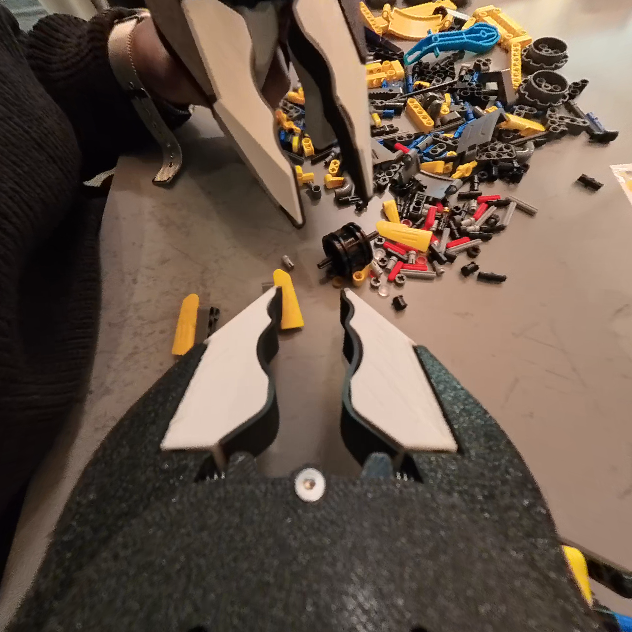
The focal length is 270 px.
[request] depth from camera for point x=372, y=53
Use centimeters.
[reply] It's about 26.8 centimeters away.
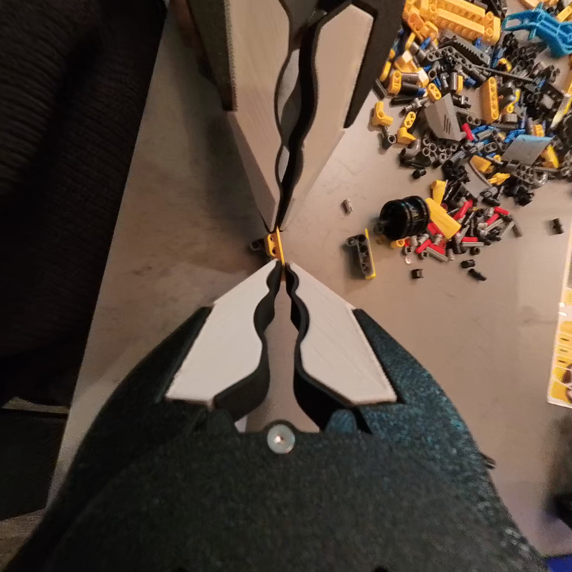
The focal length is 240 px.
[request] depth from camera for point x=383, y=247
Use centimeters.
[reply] It's about 19.8 centimeters away.
